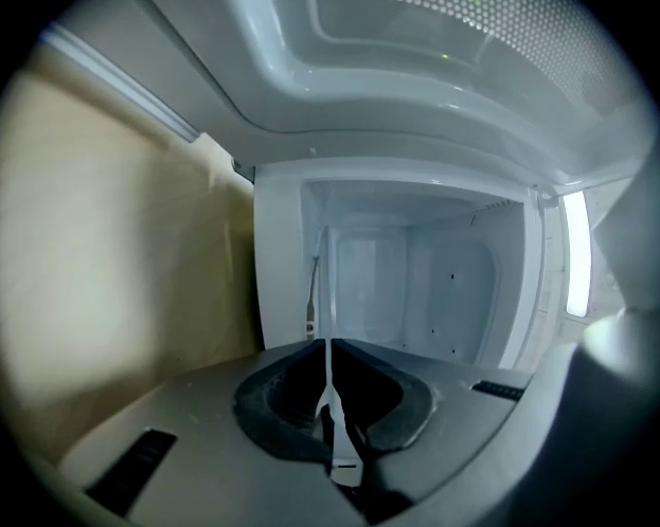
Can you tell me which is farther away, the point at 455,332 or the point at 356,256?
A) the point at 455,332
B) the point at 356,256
B
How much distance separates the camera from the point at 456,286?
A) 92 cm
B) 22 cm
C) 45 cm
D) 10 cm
B
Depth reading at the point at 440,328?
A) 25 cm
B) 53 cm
A
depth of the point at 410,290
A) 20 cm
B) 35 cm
B
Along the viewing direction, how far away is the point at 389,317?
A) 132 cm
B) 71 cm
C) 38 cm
C
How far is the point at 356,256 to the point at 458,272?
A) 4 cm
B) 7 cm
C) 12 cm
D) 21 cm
D
